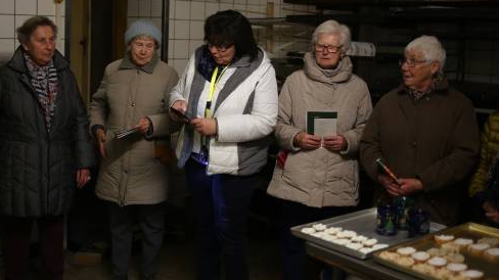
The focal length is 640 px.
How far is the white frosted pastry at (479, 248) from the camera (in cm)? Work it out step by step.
Opposite edges: (468, 252), (490, 242)
Actual size ≈ 7.9 cm
Size in the image = sqrt((490 - 468)^2 + (252 - 242)^2) = 24 px
Depth = focal length * actual size / size in the image = 640 * 7.9 / 24 = 210.7 cm
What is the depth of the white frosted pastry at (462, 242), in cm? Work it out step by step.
Opposite edges: (453, 241), (473, 243)
Actual size ≈ 6.3 cm
Size in the image = sqrt((473 - 453)^2 + (243 - 241)^2) = 20 px
Depth = focal length * actual size / size in the image = 640 * 6.3 / 20 = 201.6 cm
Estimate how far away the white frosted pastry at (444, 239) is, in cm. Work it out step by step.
Opposite edges: (434, 240), (455, 237)
Actual size ≈ 6.9 cm
Size in the image = sqrt((455 - 434)^2 + (240 - 237)^2) = 21 px
Depth = focal length * actual size / size in the image = 640 * 6.9 / 21 = 210.3 cm
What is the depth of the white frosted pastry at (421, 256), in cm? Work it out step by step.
Opposite edges: (411, 255), (430, 256)
Actual size ≈ 5.7 cm
Size in the image = sqrt((430 - 411)^2 + (256 - 255)^2) = 19 px
Depth = focal length * actual size / size in the image = 640 * 5.7 / 19 = 192.0 cm
